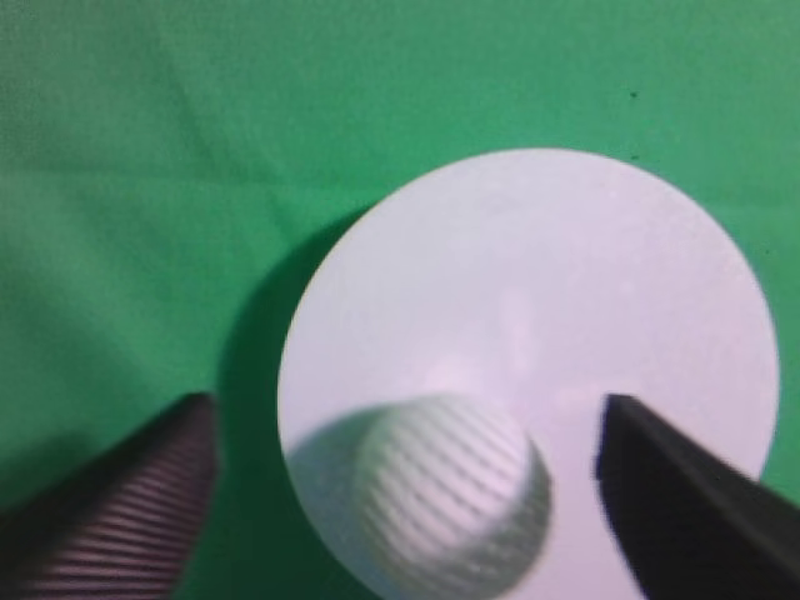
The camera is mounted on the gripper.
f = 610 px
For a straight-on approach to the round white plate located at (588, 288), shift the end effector 44 millimetres to the right and 17 millimetres up.
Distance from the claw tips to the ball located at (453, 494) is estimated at 19 millimetres.
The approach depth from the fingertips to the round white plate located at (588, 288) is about 39 millimetres.
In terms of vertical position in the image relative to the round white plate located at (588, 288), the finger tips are further down.
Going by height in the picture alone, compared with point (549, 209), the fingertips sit lower.
